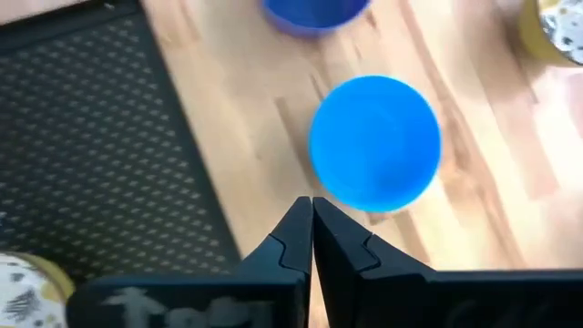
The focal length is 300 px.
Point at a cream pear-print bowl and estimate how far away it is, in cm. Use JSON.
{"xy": [35, 282], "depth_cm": 24.9}
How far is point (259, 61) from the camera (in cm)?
29.4
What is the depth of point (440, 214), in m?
0.311
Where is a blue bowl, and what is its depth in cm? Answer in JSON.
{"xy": [375, 136], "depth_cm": 30.2}
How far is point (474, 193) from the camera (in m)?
0.317
